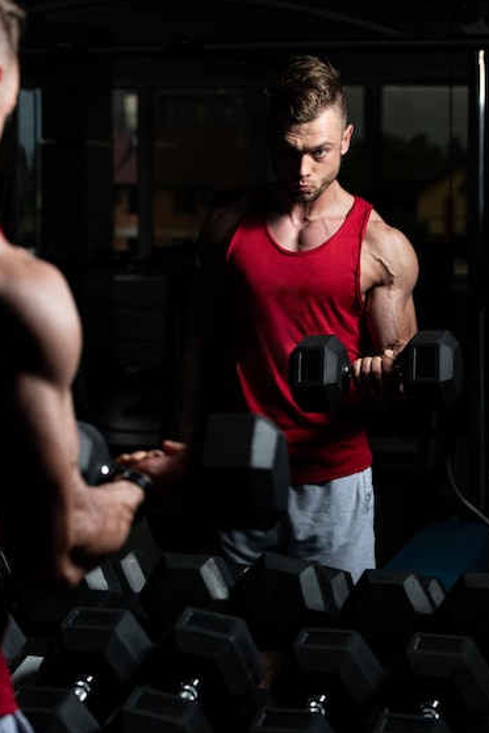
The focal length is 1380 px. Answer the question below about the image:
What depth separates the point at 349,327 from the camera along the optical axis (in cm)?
274

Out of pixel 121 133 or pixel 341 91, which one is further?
pixel 121 133

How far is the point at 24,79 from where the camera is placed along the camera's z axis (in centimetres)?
595

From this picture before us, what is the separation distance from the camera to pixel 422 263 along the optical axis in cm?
589

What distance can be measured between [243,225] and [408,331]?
1.30 ft

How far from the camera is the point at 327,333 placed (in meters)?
2.72

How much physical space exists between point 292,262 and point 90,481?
139cm

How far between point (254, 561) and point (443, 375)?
1.75ft

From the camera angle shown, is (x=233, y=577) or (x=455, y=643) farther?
(x=233, y=577)

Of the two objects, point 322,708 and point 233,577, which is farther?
point 233,577

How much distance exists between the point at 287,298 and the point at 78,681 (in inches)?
35.0

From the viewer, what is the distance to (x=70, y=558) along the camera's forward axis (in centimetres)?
128

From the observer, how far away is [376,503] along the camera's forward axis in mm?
5510

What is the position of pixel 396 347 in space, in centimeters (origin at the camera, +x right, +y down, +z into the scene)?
(29, -4, 265)

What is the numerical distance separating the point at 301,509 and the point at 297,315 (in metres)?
0.38

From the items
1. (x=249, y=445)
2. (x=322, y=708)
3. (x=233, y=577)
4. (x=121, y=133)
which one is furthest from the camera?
(x=121, y=133)

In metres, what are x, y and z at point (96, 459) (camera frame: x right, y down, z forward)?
(-0.15, 0.09, 1.37)

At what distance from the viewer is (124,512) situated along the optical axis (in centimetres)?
132

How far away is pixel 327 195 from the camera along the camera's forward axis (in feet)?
9.12

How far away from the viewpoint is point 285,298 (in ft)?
8.87

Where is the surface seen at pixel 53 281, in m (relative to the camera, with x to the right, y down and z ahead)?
(-0.16, -0.07, 1.18)

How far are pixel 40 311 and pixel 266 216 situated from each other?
1.68m

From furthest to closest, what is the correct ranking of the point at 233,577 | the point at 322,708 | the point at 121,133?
1. the point at 121,133
2. the point at 233,577
3. the point at 322,708
